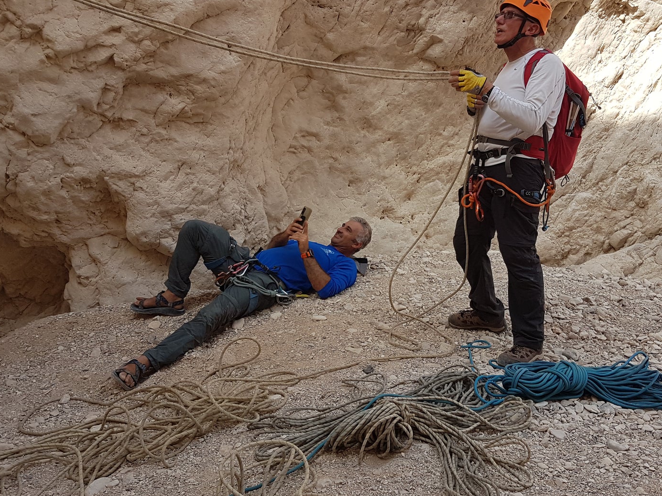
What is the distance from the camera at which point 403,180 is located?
5494 mm

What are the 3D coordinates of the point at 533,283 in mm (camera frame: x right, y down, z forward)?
(1003, 176, 3107)

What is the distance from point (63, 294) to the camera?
16.3 ft

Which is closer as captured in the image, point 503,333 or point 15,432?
point 15,432

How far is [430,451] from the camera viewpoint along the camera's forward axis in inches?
94.7

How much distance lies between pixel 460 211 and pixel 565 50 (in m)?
2.82

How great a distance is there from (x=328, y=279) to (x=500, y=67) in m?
2.77

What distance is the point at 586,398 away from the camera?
280 centimetres

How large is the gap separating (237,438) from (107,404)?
855 mm

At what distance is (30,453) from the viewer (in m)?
2.70

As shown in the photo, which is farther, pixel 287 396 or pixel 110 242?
pixel 110 242

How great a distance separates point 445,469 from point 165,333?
2257 mm

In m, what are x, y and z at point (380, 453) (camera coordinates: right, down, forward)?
(0.19, 0.76, 2.41)

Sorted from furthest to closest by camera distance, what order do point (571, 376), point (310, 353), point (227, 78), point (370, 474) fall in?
1. point (227, 78)
2. point (310, 353)
3. point (571, 376)
4. point (370, 474)

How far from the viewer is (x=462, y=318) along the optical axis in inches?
146

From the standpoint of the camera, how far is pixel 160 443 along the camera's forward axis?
2642 mm

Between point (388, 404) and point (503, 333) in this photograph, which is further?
point (503, 333)

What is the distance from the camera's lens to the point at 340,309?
401 cm

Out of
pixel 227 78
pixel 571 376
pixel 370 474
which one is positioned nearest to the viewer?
pixel 370 474

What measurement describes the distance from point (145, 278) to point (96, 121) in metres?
1.13

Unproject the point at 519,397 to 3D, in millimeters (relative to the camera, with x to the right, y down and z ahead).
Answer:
(821, 648, 2759)

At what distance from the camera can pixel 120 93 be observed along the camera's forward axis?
4.16 m

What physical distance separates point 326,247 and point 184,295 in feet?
3.22
